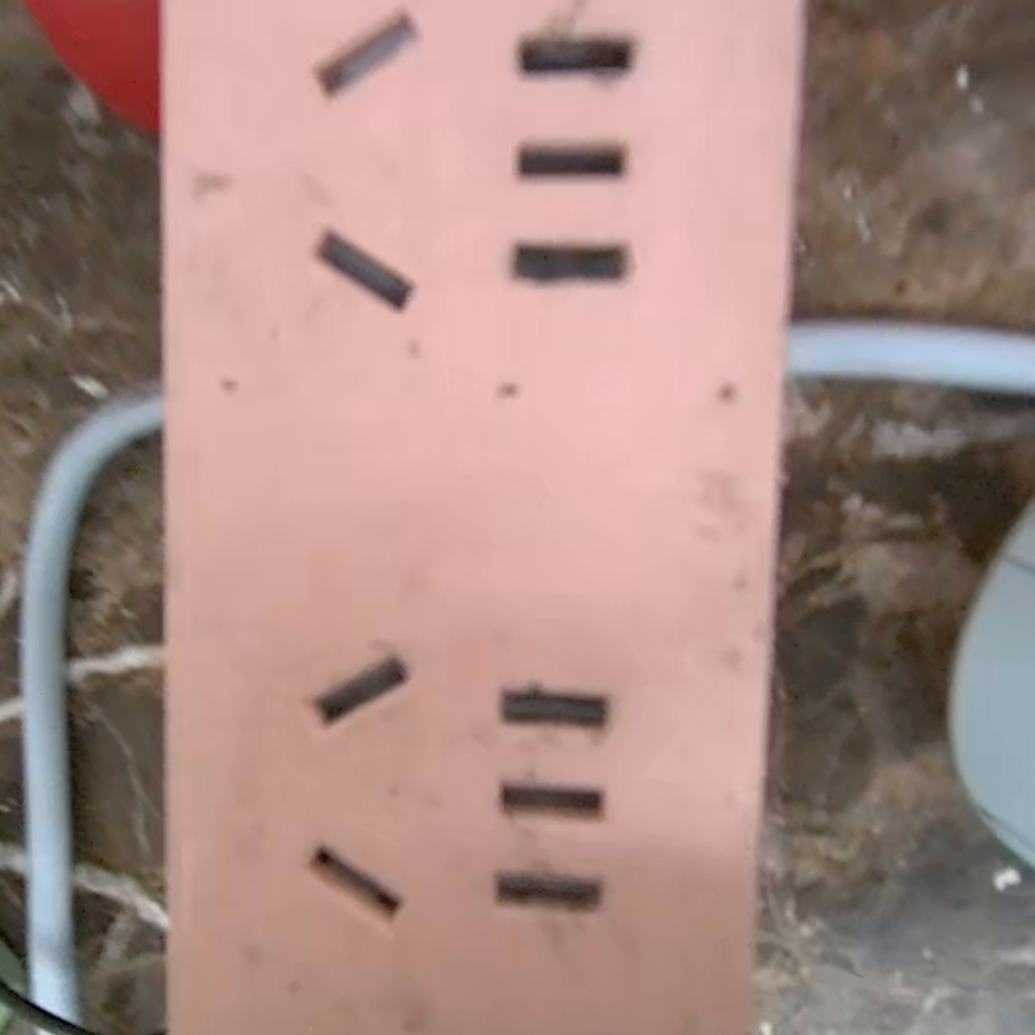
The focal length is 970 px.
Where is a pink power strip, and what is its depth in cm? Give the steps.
Pixel: (487, 420)
Edges: (164, 534), (776, 534)
Size in the image = 776 − 164 = 612 px
Actual size ≈ 4.3 cm
Depth = focal length × actual size / size in the image = 970 × 4.3 / 612 = 6.8 cm
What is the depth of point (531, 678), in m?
0.07
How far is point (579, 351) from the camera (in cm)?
6.6
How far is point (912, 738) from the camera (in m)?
0.14
